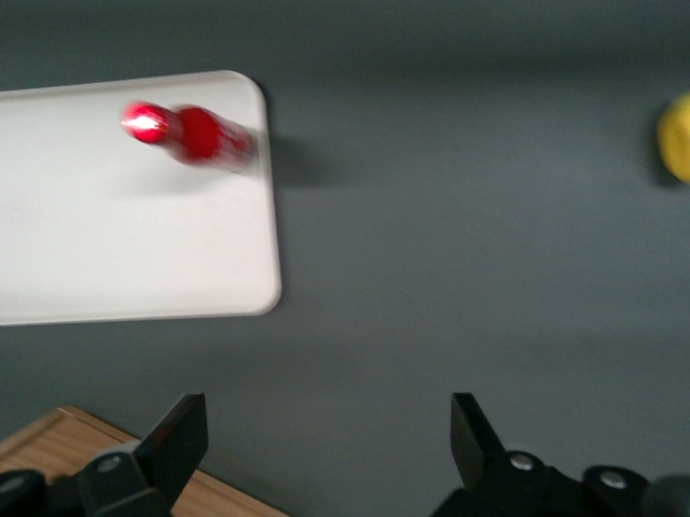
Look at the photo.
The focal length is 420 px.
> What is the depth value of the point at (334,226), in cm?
46.6 centimeters
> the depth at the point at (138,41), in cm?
44.9 centimeters
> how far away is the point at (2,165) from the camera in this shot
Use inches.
18.6 inches
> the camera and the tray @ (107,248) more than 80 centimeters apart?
No
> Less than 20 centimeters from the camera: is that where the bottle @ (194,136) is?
No
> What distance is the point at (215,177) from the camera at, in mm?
464 millimeters
